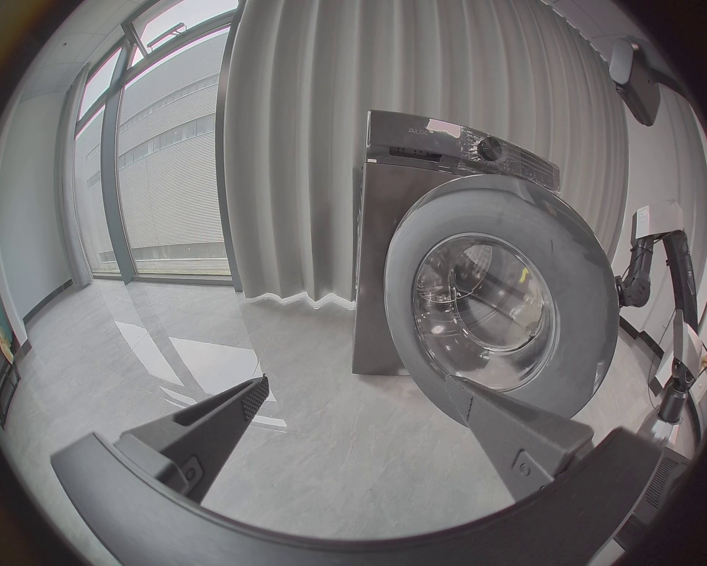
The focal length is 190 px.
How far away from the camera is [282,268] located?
1.055 meters

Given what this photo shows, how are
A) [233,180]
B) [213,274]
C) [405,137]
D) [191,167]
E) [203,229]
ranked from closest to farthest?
1. [405,137]
2. [233,180]
3. [191,167]
4. [203,229]
5. [213,274]

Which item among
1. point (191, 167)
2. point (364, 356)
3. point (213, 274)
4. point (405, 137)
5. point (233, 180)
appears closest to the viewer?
point (405, 137)

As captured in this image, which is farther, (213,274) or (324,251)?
(213,274)

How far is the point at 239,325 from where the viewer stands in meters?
0.928

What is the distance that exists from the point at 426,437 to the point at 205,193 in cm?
171.2

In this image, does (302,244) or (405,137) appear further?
(302,244)

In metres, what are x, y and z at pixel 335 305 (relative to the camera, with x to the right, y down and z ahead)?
(-0.110, 0.139, 1.169)

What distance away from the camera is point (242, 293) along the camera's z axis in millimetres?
1226

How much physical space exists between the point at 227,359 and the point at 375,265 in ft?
2.503

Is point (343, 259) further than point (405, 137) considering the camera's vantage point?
Yes

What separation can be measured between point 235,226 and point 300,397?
0.896 metres

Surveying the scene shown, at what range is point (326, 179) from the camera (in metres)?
0.877

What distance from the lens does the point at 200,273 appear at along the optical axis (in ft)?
4.399

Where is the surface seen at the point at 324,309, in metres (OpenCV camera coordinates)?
(-0.171, 0.160, 1.119)

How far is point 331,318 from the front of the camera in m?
1.047

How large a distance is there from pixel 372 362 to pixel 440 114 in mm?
1149

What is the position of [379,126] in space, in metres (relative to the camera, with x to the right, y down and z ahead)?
(0.056, -0.336, 0.342)

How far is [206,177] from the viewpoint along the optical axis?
3.127ft

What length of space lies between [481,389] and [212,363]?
97.0cm

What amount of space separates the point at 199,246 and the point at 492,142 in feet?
5.762

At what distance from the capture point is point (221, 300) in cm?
113.3

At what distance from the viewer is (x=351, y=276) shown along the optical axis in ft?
3.481
